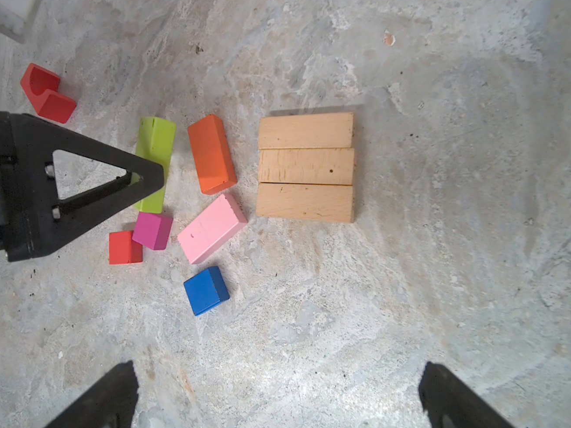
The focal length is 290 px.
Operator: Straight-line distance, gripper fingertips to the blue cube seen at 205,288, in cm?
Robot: Approx. 16.5 cm
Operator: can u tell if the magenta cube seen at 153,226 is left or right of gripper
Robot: Left
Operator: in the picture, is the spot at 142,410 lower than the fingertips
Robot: Yes
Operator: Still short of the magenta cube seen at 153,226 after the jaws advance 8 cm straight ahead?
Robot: Yes
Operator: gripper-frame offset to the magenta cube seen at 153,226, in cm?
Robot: 11.2 cm left / 4.6 cm down / 17.9 cm forward
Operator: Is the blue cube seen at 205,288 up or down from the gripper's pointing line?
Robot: Down
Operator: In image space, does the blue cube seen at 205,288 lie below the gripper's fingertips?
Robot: No
